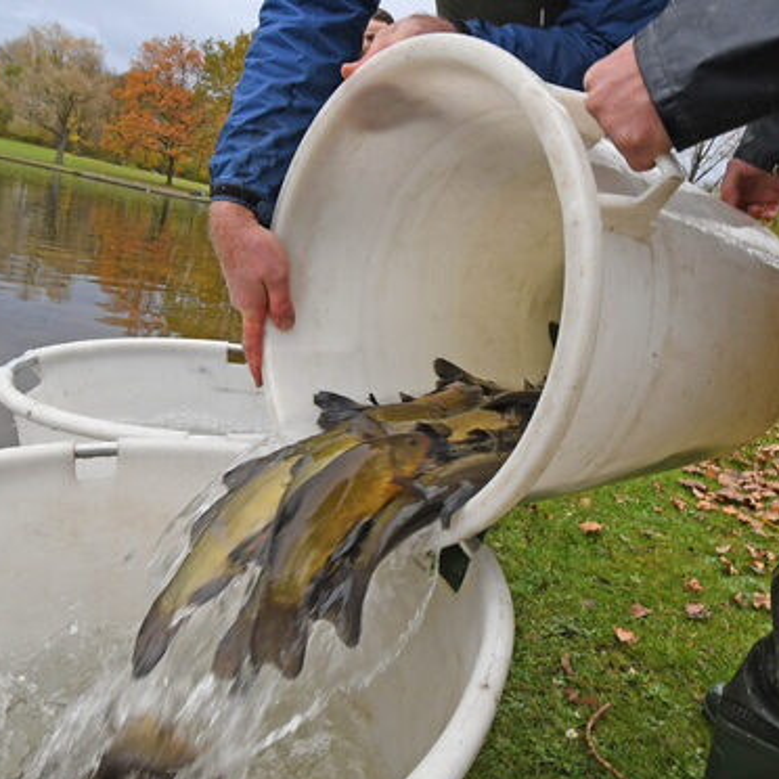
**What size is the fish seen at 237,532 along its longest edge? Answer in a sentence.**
Physically, the fish seen at 237,532 is about 13 inches in length.

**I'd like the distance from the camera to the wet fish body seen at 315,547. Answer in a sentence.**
The image puts the wet fish body seen at 315,547 at a depth of 31 inches.

